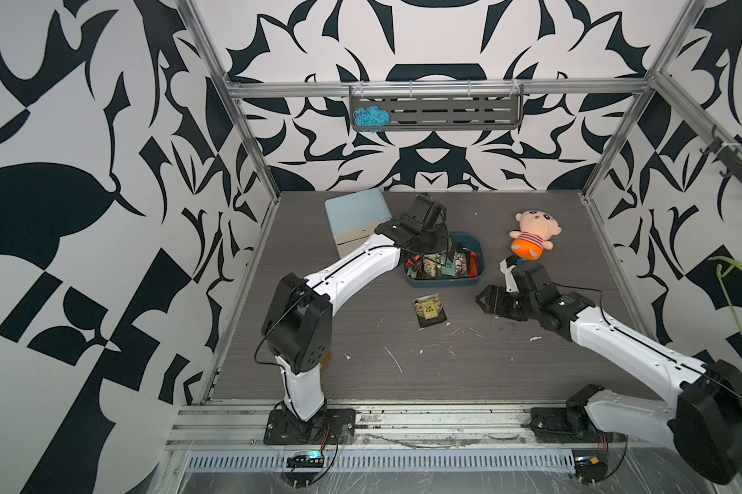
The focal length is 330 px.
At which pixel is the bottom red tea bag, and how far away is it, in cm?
(472, 273), 99.6 cm
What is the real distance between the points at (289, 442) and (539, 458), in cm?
54.7
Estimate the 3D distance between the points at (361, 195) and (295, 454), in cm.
65.8
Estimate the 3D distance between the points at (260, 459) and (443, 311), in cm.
53.7
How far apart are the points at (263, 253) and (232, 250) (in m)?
0.092
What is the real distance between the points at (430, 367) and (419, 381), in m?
0.045
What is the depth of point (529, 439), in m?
0.735
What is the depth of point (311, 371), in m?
0.513
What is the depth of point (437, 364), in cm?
84.0
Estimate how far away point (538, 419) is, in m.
0.756
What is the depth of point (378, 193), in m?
1.002
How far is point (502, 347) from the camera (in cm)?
87.4
